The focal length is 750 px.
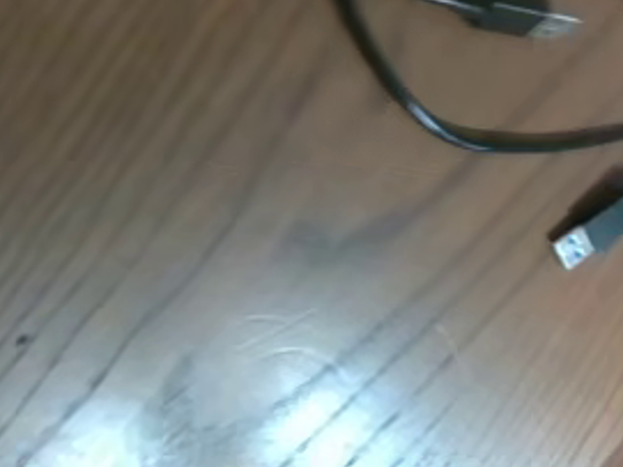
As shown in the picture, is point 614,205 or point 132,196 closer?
point 132,196

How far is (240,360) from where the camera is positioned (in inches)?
9.32

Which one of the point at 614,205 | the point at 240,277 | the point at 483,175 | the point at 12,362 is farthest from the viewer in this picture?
the point at 614,205

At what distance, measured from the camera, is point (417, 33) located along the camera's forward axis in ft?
0.782

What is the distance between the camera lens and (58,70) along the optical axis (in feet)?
0.659

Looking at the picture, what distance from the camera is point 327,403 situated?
25.3 centimetres

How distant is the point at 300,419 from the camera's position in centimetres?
24.9

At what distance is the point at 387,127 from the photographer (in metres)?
0.241

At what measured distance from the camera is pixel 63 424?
219 mm

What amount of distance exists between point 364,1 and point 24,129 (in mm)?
106

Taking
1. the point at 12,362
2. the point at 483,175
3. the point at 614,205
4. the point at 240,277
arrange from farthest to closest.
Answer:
the point at 614,205
the point at 483,175
the point at 240,277
the point at 12,362

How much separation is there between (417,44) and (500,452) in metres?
0.157

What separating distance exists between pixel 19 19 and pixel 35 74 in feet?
0.046

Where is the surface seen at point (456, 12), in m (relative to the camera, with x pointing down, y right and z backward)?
(-0.070, 0.046, -0.242)

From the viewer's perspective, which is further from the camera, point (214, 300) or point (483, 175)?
point (483, 175)

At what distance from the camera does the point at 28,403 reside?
214 mm

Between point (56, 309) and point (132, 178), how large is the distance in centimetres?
4.3

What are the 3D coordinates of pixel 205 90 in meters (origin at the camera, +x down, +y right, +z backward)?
(-0.041, -0.030, -0.217)

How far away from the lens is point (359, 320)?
0.823ft

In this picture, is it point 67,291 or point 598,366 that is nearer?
point 67,291

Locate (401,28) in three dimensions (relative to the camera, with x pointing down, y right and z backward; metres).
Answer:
(-0.063, 0.028, -0.236)

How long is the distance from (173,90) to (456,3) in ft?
0.306

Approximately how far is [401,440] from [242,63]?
0.143 meters
